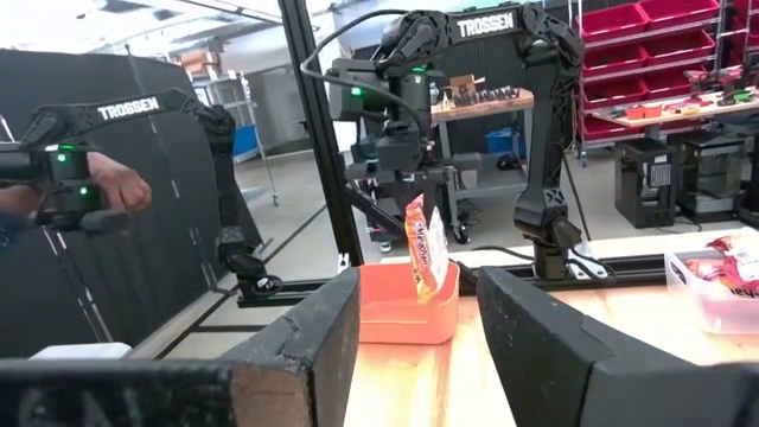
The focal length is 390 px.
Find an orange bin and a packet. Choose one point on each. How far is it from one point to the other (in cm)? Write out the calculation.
Orange bin: pixel (391, 294), depth ≈ 71.3 cm
Packet: pixel (425, 235), depth ≈ 49.3 cm
Offset across the image ≈ 12.7 cm
Depth offset = 71.3 - 49.3 = 22.0 cm
Distance = √(offset across the image² + depth offset²) = √(12.7² + 22.0²) = 25.4 cm
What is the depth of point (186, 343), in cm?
232.4
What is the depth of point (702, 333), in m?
0.505
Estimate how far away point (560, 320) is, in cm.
7.1
